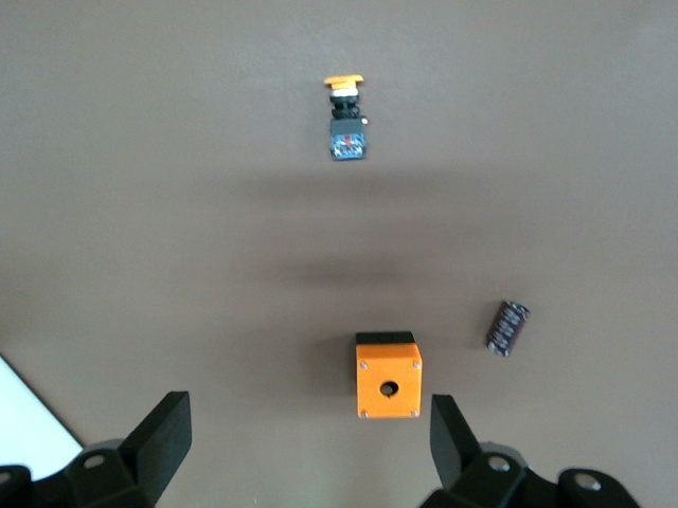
Which of the small dark cylinder near <507, 326> and the orange-capped button near <346, 116> sits nearer to my fingertips?
[A] the small dark cylinder [B] the orange-capped button
B
